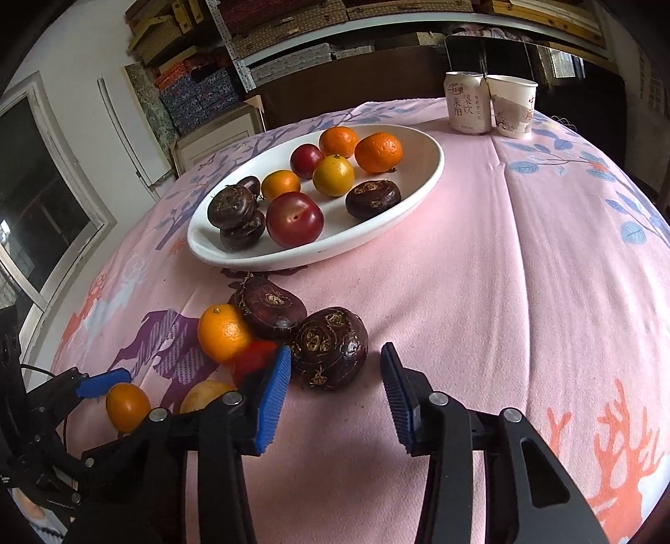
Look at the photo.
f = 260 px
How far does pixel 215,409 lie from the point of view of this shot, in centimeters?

6.9 cm.

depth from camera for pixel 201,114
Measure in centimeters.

108.8 cm.

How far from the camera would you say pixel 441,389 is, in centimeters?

10.6 cm.

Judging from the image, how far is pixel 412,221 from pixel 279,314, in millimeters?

122 mm.

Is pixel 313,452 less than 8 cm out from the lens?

No.

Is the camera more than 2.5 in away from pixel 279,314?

Yes.

